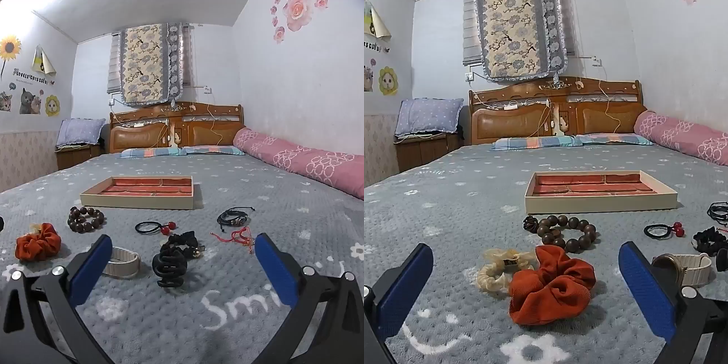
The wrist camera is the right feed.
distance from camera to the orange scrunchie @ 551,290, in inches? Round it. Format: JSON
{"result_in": 7}
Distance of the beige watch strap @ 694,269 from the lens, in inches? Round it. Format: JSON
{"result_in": 8}
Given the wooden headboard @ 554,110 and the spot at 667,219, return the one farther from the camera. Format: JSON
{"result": "wooden headboard @ 554,110"}
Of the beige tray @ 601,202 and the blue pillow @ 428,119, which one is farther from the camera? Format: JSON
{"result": "blue pillow"}
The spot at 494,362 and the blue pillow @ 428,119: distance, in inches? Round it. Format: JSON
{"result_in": 85}
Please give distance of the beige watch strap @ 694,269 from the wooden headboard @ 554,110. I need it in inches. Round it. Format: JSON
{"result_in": 81}
